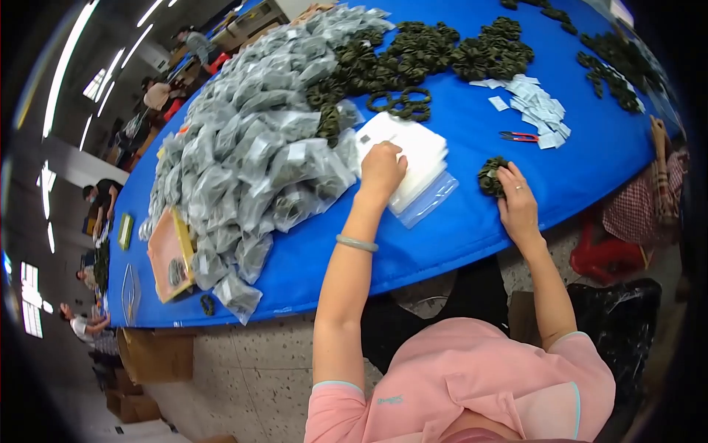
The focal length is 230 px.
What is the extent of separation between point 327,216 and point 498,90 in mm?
552

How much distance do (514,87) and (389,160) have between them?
0.44 meters

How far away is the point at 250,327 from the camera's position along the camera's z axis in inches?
53.73

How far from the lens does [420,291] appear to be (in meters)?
1.07

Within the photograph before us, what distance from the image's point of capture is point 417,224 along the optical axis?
1.354 ft

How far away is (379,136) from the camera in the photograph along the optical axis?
49.0cm

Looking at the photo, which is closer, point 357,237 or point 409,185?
point 357,237

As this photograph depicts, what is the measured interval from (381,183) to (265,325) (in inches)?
55.81

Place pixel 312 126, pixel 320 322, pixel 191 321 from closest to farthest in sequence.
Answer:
pixel 320 322 < pixel 312 126 < pixel 191 321

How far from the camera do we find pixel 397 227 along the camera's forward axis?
0.42 metres

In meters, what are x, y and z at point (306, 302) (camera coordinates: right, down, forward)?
(-0.097, 0.164, 0.451)

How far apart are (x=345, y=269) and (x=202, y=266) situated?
39.7cm

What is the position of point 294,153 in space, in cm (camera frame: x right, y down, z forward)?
(-11.2, -13.6, 41.1)

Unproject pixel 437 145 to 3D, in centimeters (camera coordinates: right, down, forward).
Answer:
(17.9, -16.7, 43.3)

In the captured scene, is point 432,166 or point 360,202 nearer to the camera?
point 360,202

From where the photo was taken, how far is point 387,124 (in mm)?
496

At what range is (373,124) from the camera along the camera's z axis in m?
0.51

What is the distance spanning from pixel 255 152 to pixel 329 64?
29.7 centimetres

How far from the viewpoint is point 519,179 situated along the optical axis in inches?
12.56

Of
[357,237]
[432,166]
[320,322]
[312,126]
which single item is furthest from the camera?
[312,126]

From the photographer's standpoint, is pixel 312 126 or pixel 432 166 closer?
pixel 432 166

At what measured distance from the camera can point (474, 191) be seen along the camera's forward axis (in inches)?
15.37

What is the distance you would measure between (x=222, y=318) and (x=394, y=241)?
0.52m
